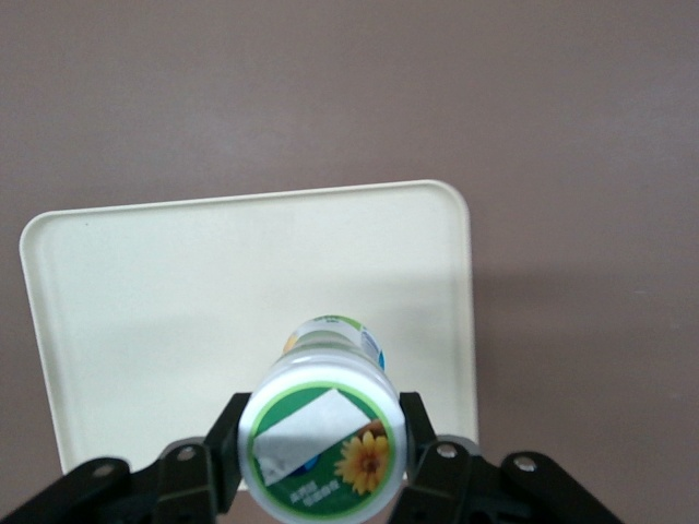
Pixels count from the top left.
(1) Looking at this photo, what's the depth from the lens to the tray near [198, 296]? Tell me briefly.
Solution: 37.7 centimeters, roughly.
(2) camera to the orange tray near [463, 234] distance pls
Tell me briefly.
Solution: There isn't an orange tray in this view.
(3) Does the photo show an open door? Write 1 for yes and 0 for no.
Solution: 0
